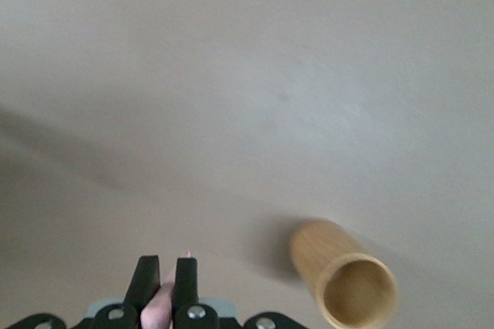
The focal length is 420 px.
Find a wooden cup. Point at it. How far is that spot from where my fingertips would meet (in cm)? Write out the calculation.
Where the fingertips would meet: at (167, 277), depth ≈ 16.4 cm
Wooden cup: at (353, 287), depth ≈ 46.4 cm
Ahead = object depth - fingertip depth = 46.4 - 16.4 = 30.0 cm
Right of the fingertips ≈ 18.9 cm
Down from the fingertips ≈ 12.2 cm
Straight-line distance = sqrt(ahead^2 + right^2 + down^2) = sqrt(30.0^2 + 18.9^2 + 12.2^2) = 37.5 cm
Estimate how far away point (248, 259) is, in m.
0.535
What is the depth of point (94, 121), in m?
0.521
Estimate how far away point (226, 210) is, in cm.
53.0
